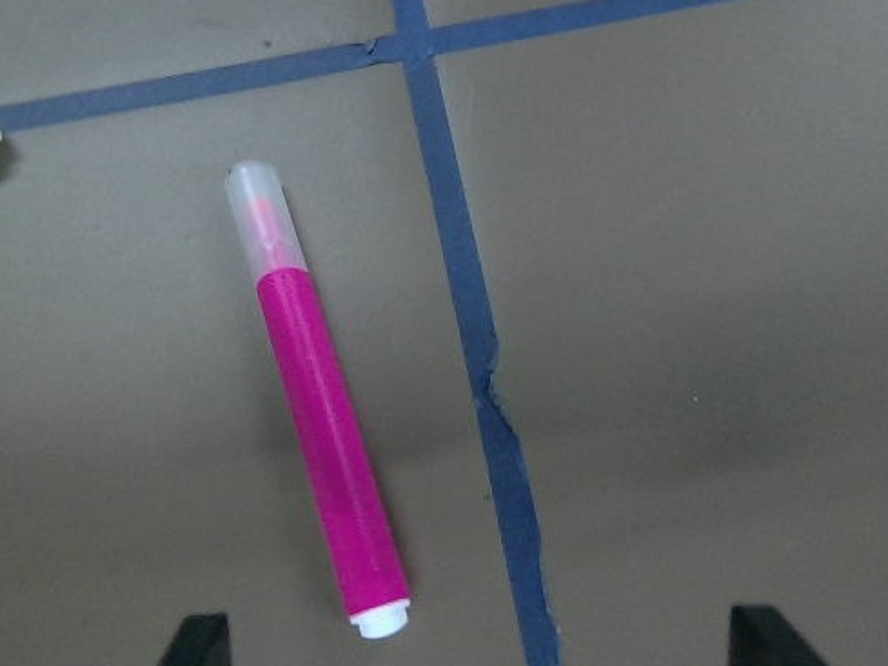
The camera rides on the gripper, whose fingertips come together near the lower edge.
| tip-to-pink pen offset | 3.4 cm to the left, 2.9 cm up, 5.3 cm forward |
